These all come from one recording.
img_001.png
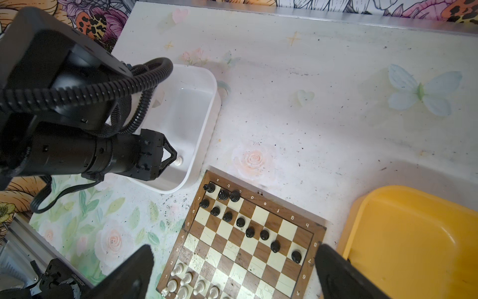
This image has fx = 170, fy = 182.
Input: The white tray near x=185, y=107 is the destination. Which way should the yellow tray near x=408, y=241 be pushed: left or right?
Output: Left
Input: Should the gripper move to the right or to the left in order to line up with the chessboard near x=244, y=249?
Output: Right
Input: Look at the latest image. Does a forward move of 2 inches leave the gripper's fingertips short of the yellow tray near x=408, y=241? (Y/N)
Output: Y
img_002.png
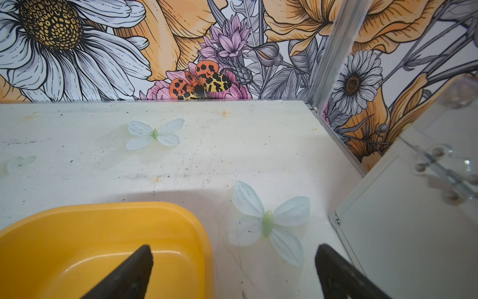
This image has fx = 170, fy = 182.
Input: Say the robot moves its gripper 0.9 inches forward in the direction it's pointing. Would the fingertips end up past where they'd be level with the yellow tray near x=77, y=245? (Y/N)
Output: N
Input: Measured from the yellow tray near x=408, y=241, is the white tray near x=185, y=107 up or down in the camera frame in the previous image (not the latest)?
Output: Up
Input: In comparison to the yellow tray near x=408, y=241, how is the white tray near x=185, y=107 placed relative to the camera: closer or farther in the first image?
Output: Farther
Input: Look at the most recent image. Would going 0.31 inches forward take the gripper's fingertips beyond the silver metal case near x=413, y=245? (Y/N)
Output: N
